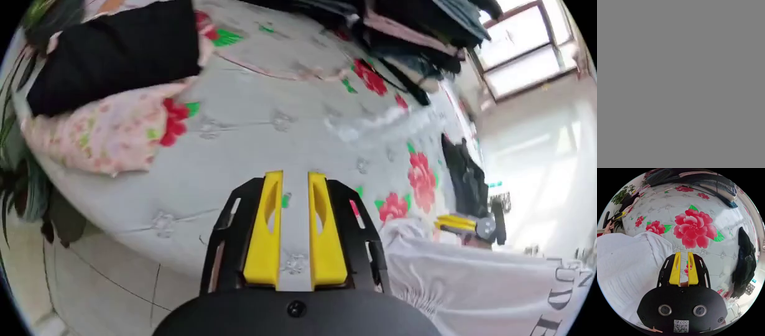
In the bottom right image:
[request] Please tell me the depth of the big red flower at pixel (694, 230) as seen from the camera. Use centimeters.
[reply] 19.2 cm
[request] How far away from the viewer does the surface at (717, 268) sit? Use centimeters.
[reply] 20.4 cm
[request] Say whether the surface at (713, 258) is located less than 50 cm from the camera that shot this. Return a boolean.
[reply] True
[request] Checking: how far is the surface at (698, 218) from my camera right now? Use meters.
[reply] 0.185 m
